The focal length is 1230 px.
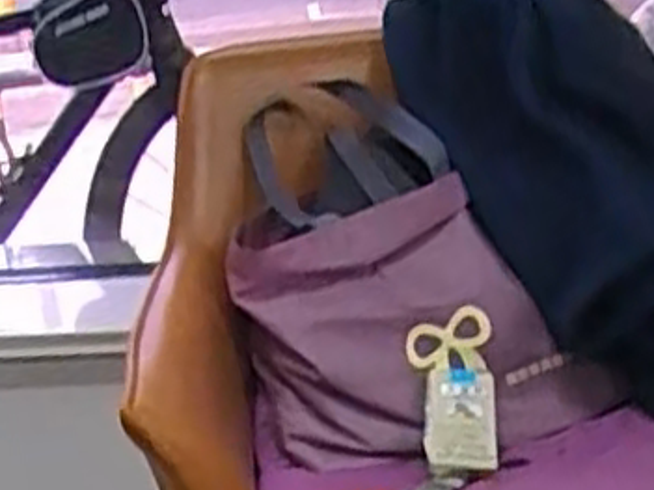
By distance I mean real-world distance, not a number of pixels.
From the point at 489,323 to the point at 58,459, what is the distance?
64.9cm

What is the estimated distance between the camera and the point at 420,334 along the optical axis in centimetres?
99.1

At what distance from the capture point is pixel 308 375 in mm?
1024

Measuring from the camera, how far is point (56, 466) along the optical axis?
1440mm

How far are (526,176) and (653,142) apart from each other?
4.21 inches

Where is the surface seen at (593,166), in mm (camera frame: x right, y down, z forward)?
(224, -66, 1035)

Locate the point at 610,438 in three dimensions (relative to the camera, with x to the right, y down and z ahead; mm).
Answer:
(229, 157, 998)

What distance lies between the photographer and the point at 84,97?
1691mm

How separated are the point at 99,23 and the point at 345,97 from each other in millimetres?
755

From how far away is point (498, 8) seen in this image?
1.121 meters

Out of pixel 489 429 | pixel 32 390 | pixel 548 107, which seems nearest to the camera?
pixel 489 429

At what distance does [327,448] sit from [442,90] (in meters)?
0.330

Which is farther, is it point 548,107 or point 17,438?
point 17,438

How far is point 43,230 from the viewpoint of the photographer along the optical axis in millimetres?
1853

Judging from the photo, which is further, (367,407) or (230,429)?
(230,429)

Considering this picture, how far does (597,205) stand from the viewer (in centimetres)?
100.8

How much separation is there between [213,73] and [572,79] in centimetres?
31.7

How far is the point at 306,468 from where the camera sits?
100.4cm

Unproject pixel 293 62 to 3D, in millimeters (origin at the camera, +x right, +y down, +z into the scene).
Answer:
(-30, -166, 1117)

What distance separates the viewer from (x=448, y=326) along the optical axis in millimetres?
995

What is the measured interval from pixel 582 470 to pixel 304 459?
22.2 cm

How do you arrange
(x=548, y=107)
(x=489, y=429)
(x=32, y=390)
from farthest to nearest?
(x=32, y=390) > (x=548, y=107) > (x=489, y=429)
